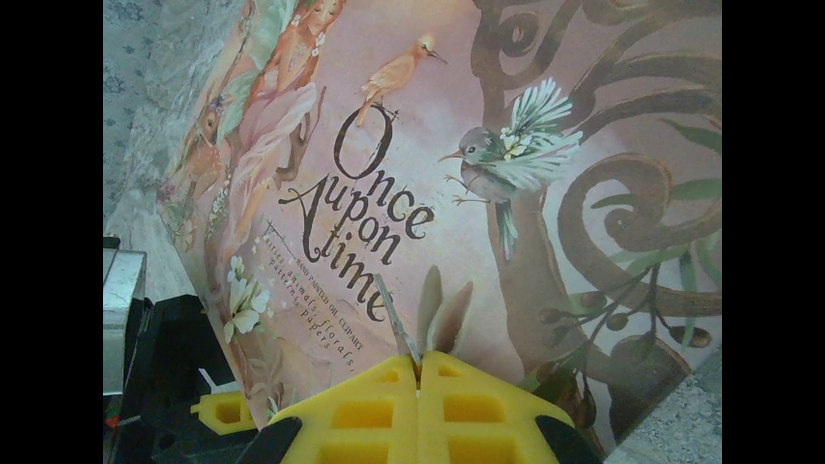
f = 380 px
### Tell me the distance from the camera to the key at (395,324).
approx. 0.111 m

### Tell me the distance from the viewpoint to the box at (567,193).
approx. 0.091 m

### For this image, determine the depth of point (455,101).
approx. 0.114 m

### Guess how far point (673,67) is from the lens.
approx. 0.082 m

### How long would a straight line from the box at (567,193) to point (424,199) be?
approx. 0.041 m

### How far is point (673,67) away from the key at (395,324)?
approx. 0.093 m

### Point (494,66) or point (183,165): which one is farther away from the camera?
point (183,165)

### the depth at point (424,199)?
approx. 0.115 m

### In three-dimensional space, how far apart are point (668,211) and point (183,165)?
approx. 0.236 m

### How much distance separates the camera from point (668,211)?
approx. 0.079 m

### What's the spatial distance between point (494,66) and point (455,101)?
approx. 0.015 m

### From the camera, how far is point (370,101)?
approx. 0.134 m

